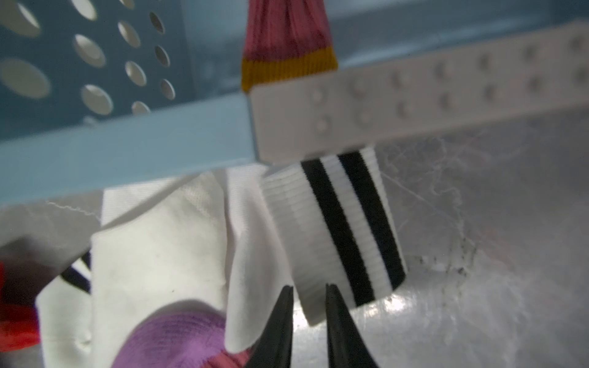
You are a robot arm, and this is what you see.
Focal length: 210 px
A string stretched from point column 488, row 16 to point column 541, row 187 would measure 89 mm.
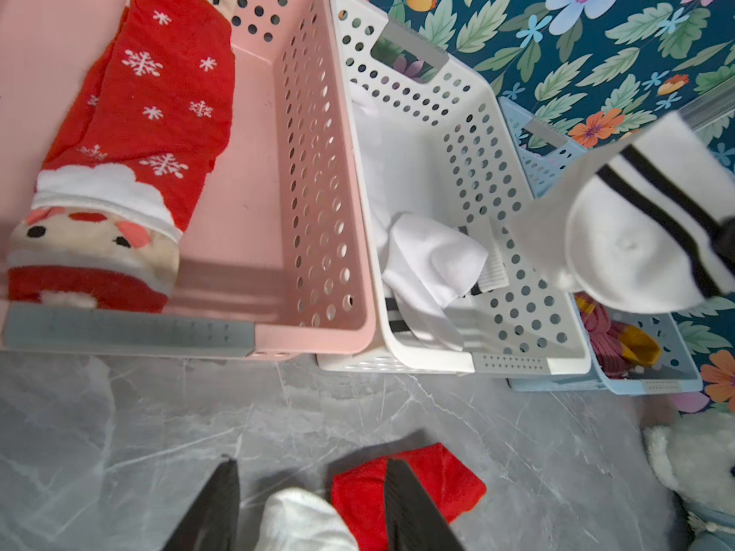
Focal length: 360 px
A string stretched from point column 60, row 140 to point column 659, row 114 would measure 827 mm.
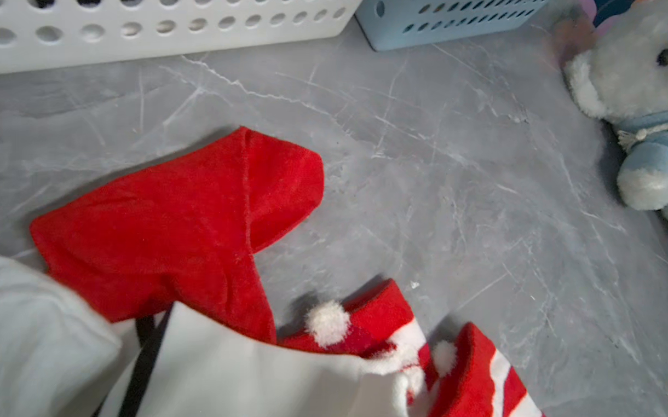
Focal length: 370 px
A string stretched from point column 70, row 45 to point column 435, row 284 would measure 206 mm.
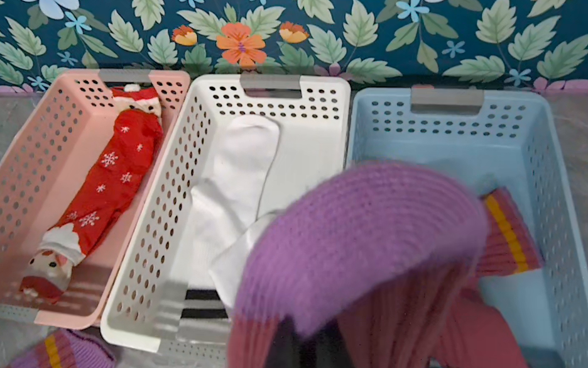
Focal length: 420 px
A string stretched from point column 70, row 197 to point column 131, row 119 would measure 127 mm.
